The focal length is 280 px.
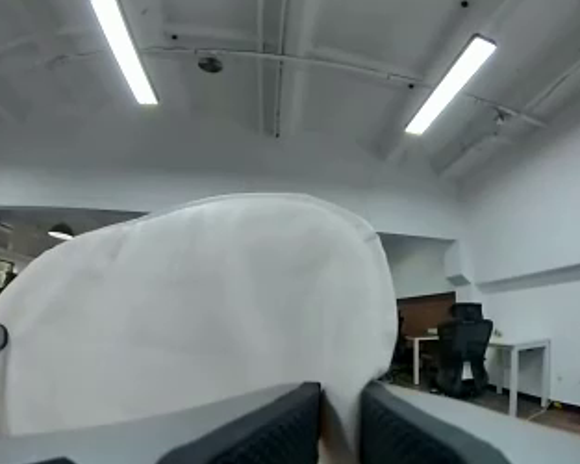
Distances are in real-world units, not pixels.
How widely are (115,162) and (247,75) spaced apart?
6.778 ft

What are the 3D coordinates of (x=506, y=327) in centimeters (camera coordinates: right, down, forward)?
(256.9, 114.4, 262.3)

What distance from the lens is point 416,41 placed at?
2.174 metres

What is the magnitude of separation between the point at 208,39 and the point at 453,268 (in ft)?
13.434

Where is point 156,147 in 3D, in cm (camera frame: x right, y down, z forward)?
(-178.7, -111.7, 359.8)

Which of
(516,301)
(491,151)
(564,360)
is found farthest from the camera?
(491,151)

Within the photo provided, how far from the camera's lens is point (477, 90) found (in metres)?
2.359

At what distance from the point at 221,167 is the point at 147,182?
965 mm

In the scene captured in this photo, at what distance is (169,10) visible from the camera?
226.9 centimetres

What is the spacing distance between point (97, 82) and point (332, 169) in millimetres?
3398

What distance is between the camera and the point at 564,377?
172.0cm

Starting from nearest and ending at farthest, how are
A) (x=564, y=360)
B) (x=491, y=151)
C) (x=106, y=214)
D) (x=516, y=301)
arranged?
1. (x=564, y=360)
2. (x=516, y=301)
3. (x=491, y=151)
4. (x=106, y=214)

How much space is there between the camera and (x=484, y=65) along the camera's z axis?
2.065 metres

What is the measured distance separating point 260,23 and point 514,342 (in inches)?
160.39

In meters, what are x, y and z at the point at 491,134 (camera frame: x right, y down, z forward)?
(2.201, -1.133, 2.544)

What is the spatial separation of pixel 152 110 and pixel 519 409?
5.769 metres

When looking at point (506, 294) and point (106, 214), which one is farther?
point (106, 214)

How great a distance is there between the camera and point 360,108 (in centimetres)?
317.3

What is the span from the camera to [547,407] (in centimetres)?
176.8

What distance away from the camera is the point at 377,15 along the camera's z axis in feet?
6.668

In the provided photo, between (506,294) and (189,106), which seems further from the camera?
(189,106)

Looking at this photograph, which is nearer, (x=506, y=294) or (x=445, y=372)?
(x=445, y=372)

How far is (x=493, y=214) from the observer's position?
294.7 centimetres
